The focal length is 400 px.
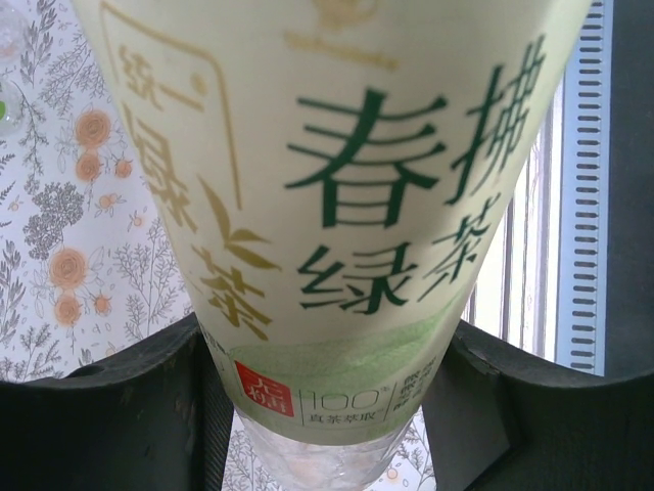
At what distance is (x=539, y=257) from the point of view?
357 mm

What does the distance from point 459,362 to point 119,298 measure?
15.19 inches

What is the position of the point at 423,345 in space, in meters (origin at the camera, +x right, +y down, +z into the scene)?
(0.020, 0.019, 0.078)

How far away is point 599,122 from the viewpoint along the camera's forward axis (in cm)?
36.0

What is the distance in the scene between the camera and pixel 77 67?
42.4cm

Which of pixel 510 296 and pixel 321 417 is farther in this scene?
pixel 510 296

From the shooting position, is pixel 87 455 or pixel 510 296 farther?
pixel 510 296

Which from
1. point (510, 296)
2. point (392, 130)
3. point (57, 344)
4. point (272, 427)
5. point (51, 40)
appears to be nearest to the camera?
point (392, 130)

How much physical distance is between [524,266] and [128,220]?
38.3 centimetres

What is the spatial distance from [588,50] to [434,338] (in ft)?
1.368

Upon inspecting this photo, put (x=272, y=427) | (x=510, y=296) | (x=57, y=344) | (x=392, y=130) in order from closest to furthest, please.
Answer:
(x=392, y=130)
(x=272, y=427)
(x=510, y=296)
(x=57, y=344)

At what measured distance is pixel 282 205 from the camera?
50 mm

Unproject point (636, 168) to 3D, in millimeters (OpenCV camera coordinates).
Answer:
(279, -70, 353)

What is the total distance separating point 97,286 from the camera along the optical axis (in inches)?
15.76

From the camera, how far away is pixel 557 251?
355 millimetres

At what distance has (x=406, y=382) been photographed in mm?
85

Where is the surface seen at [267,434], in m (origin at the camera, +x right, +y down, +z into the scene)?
(-0.014, 0.048, 0.102)

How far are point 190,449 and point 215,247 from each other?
0.184 feet

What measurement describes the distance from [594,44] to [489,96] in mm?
432

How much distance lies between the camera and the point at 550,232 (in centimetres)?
35.7

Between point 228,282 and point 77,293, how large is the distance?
16.25 inches

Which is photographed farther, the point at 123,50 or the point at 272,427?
the point at 272,427

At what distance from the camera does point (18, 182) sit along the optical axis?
42.0 cm
